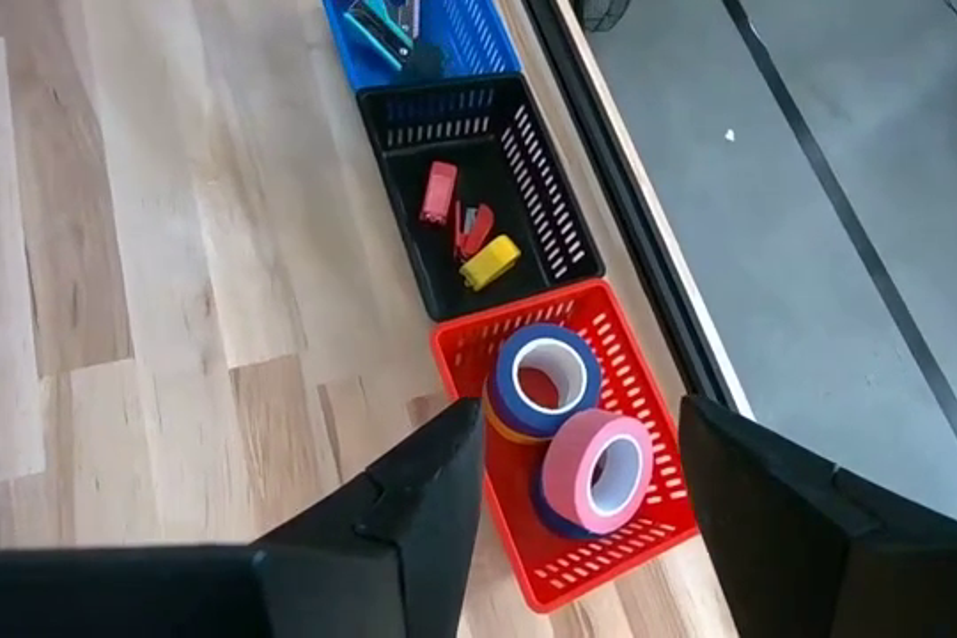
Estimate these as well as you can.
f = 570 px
By how much should the gripper move forward to bring its tips level with the red basket at (562, 567)?
Answer:
14.9 cm
I'm aiming for the pink roll at (601, 440): left or right from here?
Answer:
Right
How far into the scene is the blue roll at (546, 348), counting from the camera?
Answer:
33.0 cm
Compute the x-y correction (tool frame, no approach) needed to point the gripper at the black basket at (463, 123).
Answer:
6.0 cm to the left, 4.3 cm up
